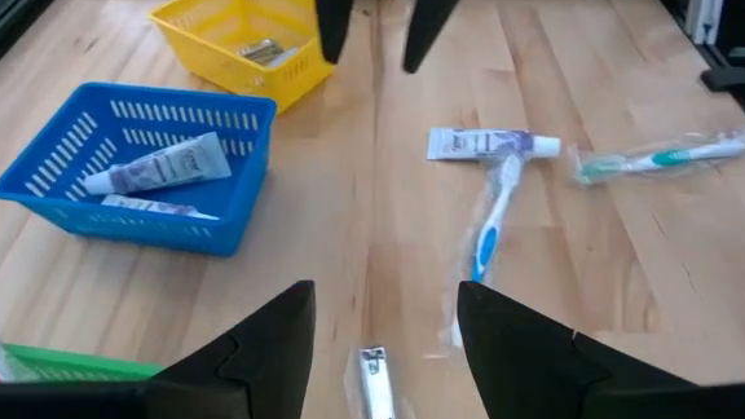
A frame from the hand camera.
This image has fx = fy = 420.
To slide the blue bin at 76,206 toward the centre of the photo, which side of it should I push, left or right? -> left
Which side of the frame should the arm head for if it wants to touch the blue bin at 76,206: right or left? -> left
